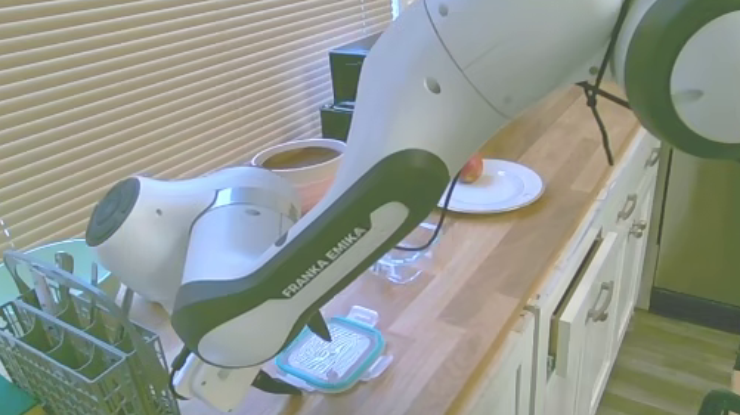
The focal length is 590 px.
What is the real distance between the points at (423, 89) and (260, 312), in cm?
20.3
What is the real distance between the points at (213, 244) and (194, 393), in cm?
21.8
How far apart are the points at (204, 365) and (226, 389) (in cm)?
4.7
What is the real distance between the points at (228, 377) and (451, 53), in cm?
43.6
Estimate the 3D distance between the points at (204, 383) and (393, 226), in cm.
32.0
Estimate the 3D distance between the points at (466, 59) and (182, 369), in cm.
43.2
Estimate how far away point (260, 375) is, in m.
0.672
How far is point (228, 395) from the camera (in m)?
0.628
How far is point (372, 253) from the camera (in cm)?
42.2
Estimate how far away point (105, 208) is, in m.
0.507
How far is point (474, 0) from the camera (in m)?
0.363
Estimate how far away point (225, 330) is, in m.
0.436
